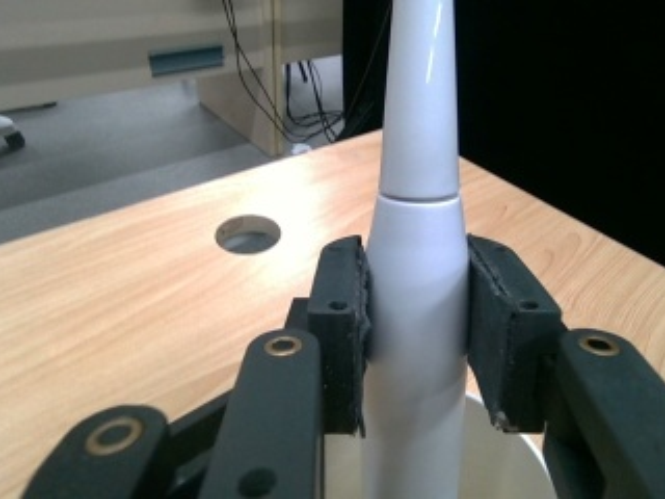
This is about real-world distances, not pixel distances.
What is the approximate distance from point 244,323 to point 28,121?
1.834 metres

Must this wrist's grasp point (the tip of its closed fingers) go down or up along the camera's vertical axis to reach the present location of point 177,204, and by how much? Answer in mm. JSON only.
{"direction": "up", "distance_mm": 44}

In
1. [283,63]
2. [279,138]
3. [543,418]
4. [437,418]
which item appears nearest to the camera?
[543,418]

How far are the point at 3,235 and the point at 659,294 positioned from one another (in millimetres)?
1432

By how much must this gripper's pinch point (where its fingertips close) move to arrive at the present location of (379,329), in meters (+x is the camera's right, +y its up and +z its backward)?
(-0.009, -0.009, 0.021)

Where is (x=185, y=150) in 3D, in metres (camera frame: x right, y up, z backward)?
(-0.506, 0.343, -1.608)

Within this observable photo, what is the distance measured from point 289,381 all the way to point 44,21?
129.4 centimetres

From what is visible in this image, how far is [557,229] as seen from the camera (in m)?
0.377

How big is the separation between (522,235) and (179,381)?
28.1 cm

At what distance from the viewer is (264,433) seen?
0.173ft

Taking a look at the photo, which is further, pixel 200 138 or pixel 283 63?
pixel 200 138

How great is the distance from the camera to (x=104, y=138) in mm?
1651

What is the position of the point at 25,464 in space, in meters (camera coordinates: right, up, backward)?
(-0.140, -0.099, -0.217)

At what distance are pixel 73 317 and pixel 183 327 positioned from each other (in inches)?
2.63

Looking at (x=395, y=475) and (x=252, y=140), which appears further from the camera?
(x=252, y=140)

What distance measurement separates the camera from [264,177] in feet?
1.361

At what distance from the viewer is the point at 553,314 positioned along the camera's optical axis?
0.227 feet

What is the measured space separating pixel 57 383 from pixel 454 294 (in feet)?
0.791

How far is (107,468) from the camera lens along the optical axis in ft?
0.172

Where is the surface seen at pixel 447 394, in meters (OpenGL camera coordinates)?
(0.024, -0.030, -0.093)

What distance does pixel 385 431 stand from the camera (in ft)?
0.312

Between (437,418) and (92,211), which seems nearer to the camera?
(437,418)

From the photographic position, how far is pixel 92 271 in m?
0.314

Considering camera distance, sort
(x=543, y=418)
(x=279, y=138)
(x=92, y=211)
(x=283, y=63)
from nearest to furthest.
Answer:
(x=543, y=418) < (x=92, y=211) < (x=283, y=63) < (x=279, y=138)

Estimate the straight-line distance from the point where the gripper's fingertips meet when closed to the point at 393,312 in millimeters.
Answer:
25

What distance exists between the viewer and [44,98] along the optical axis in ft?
3.716

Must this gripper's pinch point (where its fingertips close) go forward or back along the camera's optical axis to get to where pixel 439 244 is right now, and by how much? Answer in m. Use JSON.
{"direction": "back", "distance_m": 0.027}
